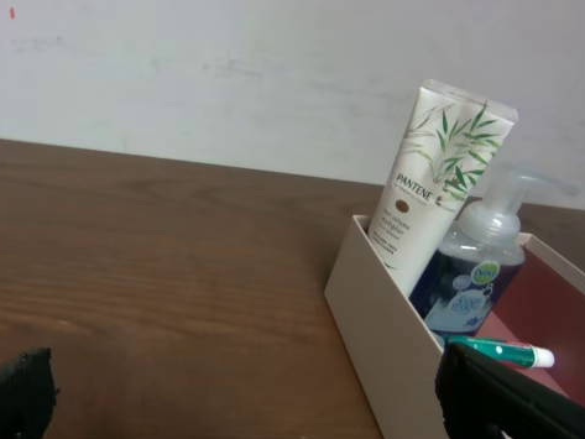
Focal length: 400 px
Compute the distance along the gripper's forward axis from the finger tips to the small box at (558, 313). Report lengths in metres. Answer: around 0.207 metres
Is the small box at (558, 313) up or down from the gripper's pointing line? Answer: down
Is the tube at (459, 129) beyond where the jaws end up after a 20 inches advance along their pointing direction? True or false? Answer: false
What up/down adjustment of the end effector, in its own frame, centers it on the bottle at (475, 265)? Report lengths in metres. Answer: 0.098 metres down
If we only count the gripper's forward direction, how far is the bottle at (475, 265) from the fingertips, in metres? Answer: around 0.201 metres
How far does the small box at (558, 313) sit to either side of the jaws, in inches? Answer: 11.1 inches right
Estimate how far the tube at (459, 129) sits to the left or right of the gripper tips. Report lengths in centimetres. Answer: 14.7 centimetres right
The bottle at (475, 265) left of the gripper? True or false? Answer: false
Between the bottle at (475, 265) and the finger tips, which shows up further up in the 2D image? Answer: the bottle at (475, 265)
